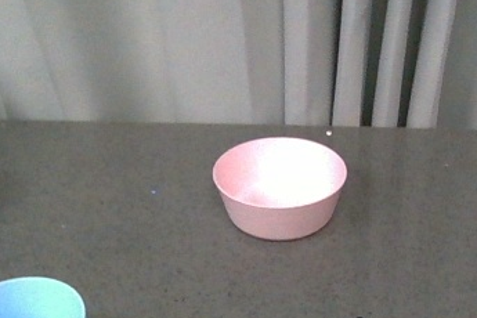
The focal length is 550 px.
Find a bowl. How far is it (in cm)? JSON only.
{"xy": [279, 184], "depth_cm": 55.2}
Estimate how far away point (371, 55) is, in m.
0.637
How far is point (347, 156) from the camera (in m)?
0.618
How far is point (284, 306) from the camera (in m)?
0.421
